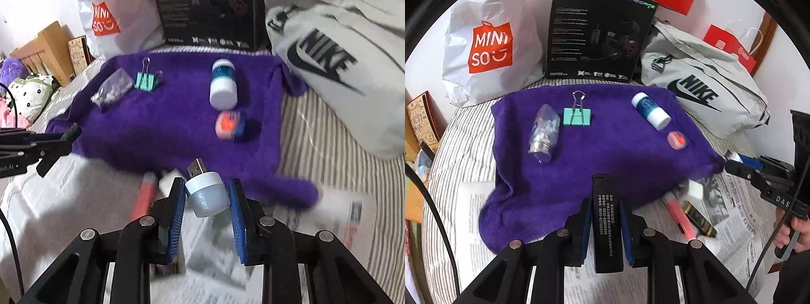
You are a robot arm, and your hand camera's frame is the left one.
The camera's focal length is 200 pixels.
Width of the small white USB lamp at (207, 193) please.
2.2 cm.
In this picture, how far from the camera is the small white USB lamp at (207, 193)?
10.6 cm.
